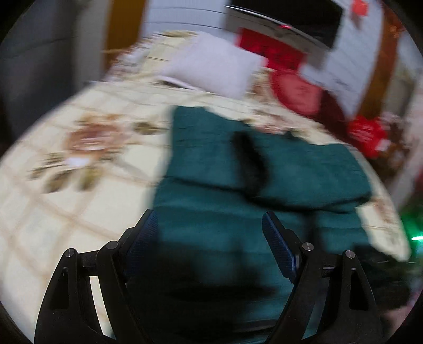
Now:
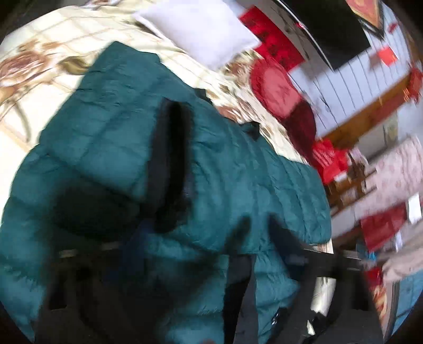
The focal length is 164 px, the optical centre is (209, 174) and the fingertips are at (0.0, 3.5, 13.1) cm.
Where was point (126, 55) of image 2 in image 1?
[188, 113]
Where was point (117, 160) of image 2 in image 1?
[219, 171]
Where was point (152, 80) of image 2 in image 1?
[217, 125]
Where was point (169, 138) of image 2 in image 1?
[245, 153]
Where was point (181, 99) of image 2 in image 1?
[239, 130]
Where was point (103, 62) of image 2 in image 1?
[180, 122]
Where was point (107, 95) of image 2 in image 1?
[197, 140]
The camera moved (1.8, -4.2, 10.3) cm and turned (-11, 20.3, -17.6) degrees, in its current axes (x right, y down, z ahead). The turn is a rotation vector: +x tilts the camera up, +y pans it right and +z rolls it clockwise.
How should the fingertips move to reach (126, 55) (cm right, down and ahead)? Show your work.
In image 1: (188, 113)
Lens distortion: too large to triangulate
Depth ≈ 14.6 cm
Right of the camera ≈ -10.4 cm
Down from the camera ≈ -15.0 cm
Offset = (right, down, depth) - fingertips = (-10.4, -15.0, 14.6) - (0.0, 3.5, 13.1) = (-10.4, -18.5, 1.5) cm
Between the fingers? no
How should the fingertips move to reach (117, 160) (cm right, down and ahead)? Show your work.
In image 1: (219, 171)
Lens distortion: too large to triangulate
Depth ≈ 11.3 cm
Right of the camera ≈ -7.2 cm
Down from the camera ≈ -1.0 cm
Offset = (right, down, depth) - fingertips = (-7.2, -1.0, 11.3) - (0.0, 3.5, 13.1) = (-7.2, -4.5, -1.8) cm
Between the fingers? no
